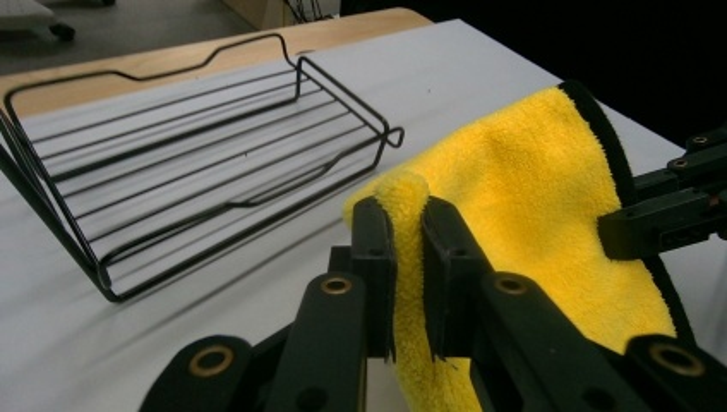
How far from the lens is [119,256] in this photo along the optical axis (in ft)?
0.701

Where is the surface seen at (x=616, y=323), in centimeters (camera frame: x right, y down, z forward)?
(10.5, 4.9, 15.4)

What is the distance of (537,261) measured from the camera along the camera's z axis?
156 millimetres

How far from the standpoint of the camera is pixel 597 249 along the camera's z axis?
0.160m

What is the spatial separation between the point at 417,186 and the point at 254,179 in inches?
7.84

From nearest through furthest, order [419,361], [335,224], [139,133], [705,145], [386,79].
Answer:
[419,361]
[705,145]
[335,224]
[139,133]
[386,79]

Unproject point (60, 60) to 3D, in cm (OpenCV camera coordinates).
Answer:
(-105.7, -50.6, 128.7)

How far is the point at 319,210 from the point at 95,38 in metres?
1.646

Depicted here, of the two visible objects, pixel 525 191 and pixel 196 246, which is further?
pixel 196 246

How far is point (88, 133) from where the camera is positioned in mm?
273

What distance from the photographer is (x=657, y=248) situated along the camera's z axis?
15.5cm

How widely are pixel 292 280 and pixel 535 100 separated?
161 millimetres

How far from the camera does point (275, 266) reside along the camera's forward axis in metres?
0.228

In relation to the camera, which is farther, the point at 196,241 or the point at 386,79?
the point at 386,79

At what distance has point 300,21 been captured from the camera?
5.398 ft

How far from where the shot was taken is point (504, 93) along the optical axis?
429 mm

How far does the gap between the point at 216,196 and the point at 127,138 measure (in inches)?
3.56
